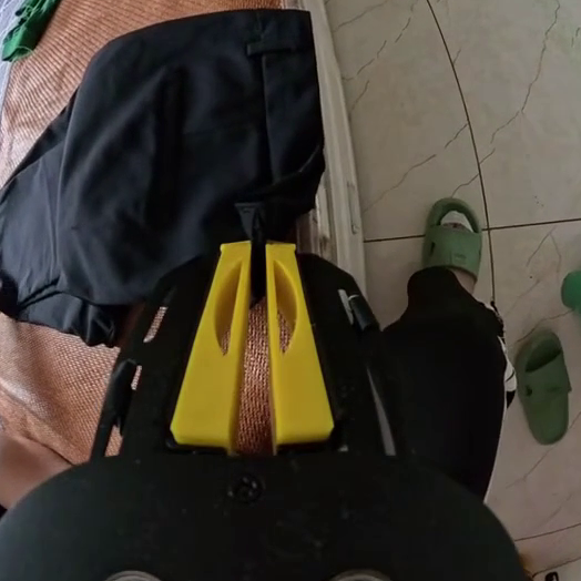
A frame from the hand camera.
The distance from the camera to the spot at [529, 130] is 0.82 m.
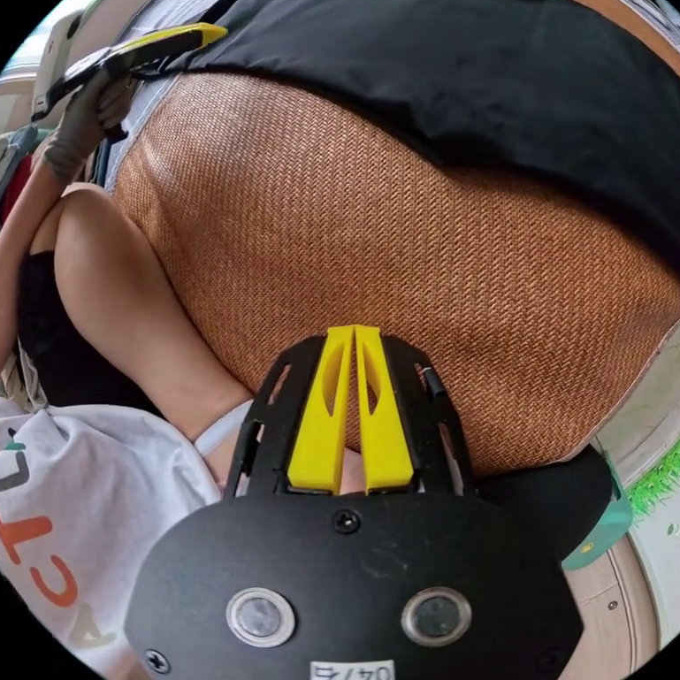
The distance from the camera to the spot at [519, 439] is 0.17 m.
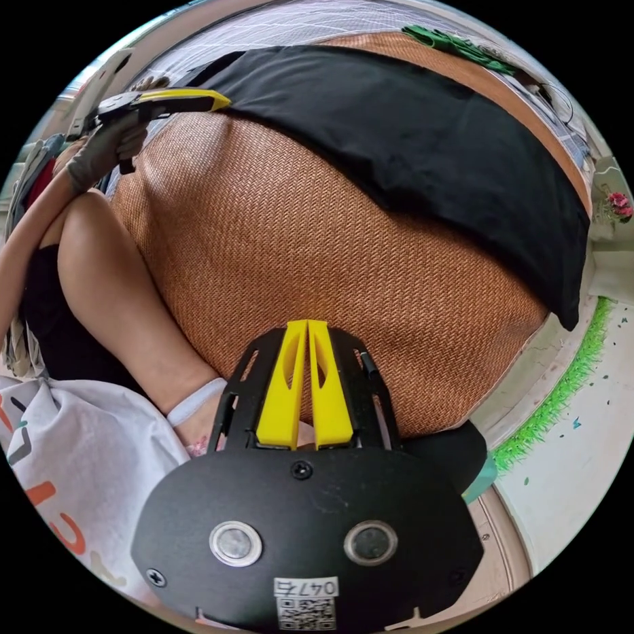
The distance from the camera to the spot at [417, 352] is 0.19 m.
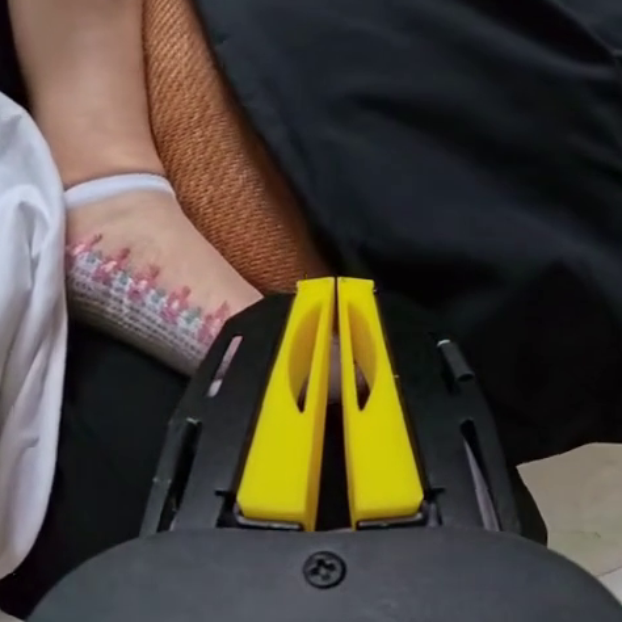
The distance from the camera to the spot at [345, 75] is 0.30 m.
